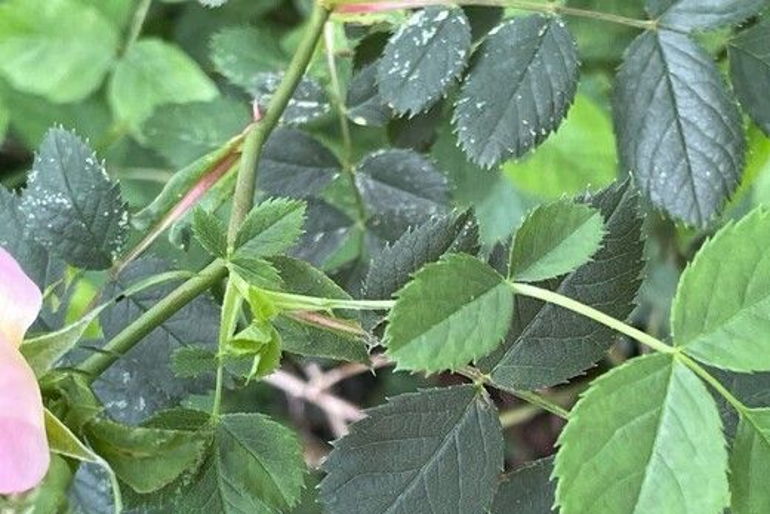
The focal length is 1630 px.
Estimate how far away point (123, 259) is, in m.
0.218
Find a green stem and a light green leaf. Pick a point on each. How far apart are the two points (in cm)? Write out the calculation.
Green stem: at (594, 316), depth ~ 19.8 cm
Light green leaf: at (641, 473), depth ~ 18.8 cm
Difference across the image ~ 1.9 cm
Depth difference = 19.8 - 18.8 = 1.0 cm
Straight-line distance = sqrt(difference across the image**2 + depth difference**2) = sqrt(1.9**2 + 1.0**2) = 2.1 cm
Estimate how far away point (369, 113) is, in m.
0.253
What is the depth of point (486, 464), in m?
0.208
